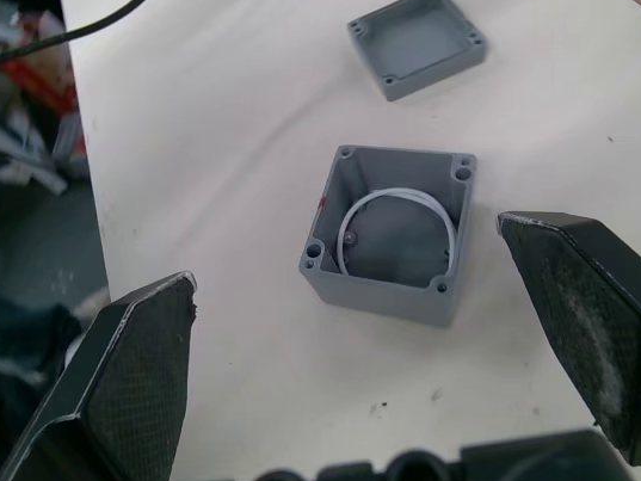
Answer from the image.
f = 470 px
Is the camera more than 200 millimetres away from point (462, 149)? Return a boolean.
true
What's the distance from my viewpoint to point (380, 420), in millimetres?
about 209 millimetres
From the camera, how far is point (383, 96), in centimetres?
about 29.9 centimetres
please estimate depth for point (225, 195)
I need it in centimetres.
about 29.2 centimetres
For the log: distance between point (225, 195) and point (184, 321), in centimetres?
about 20.0 centimetres
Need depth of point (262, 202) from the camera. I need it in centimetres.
about 28.2 centimetres
